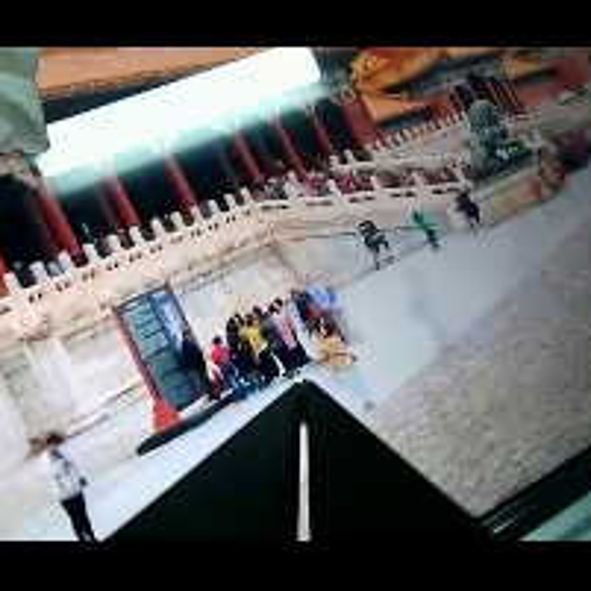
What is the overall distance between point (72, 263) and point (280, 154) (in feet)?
0.519

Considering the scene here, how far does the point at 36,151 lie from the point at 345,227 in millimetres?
209

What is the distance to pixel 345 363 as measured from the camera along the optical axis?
478mm

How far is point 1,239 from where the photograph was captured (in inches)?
17.20

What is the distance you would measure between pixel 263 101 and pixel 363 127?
0.074 meters

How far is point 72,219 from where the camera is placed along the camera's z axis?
0.449 m

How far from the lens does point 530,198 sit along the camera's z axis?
0.529 meters

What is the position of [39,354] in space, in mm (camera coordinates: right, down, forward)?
(-158, 36, 434)

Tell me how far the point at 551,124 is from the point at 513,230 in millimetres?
91

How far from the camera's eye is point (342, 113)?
50.3 cm

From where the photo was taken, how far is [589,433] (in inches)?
20.19

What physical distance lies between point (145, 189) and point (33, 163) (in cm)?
7.1

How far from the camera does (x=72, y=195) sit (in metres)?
0.450

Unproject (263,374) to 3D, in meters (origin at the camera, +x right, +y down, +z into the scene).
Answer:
(-0.021, 0.052, 0.464)

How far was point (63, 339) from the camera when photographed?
43.8 centimetres

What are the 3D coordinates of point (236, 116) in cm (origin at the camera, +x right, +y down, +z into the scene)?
(-4.0, -12.3, 48.4)

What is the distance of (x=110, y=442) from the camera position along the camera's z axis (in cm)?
43.7

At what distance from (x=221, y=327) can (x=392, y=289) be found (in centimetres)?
12.2
